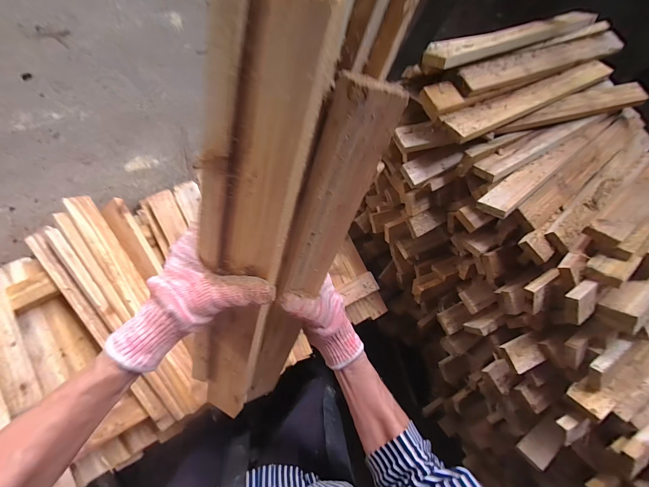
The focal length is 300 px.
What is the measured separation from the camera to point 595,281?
496 mm

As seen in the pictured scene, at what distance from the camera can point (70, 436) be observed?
0.235m

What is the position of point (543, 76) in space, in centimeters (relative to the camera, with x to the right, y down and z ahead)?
(49.1, -37.5, 66.3)

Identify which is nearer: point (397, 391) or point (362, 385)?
point (362, 385)

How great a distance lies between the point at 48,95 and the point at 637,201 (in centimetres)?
185.2

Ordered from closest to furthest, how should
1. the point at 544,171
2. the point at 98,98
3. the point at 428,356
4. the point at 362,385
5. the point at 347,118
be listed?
1. the point at 347,118
2. the point at 362,385
3. the point at 544,171
4. the point at 428,356
5. the point at 98,98

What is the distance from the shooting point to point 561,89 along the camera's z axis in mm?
663

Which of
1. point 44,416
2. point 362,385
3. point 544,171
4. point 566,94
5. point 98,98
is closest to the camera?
point 44,416

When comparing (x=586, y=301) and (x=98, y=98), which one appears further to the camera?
(x=98, y=98)

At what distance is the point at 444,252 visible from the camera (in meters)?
0.810

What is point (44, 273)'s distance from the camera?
2.146ft

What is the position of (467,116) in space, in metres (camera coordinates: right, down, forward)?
(0.280, -0.250, 0.580)

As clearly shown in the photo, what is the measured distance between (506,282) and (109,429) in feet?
2.935

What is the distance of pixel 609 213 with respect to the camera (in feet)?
1.769

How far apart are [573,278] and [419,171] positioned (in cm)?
32.9

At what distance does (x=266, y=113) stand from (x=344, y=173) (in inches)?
2.87

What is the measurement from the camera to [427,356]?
1.032m

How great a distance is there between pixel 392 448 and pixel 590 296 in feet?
1.373

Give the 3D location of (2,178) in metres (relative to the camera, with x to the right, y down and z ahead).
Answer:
(-1.182, -0.238, 1.083)

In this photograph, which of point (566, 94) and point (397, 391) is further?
point (397, 391)

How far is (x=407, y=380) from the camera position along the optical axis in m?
1.281

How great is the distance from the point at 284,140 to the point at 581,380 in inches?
26.32

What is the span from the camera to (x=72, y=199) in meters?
0.664
